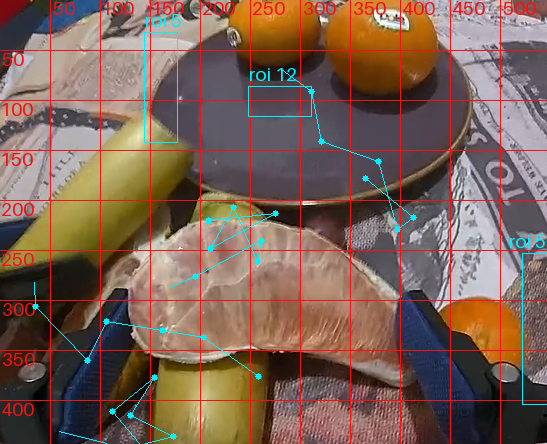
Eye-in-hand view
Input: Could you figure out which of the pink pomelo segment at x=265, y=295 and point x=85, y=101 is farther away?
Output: I think point x=85, y=101.
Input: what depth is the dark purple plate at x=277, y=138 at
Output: 8.1 inches or so.
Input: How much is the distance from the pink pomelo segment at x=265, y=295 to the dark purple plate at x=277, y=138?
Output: Looks like 4.7 inches.
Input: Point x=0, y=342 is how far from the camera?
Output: Maybe 5.8 inches.
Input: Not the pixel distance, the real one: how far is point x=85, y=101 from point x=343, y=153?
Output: Approximately 8.1 inches.
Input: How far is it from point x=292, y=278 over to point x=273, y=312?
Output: ~0.5 inches
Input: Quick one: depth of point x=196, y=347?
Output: It's 4.0 inches away.
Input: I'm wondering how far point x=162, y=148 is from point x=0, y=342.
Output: Just about 5.3 inches.
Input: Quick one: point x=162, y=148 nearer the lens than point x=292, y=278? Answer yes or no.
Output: no
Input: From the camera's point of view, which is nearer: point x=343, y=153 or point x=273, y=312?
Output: That's point x=273, y=312.
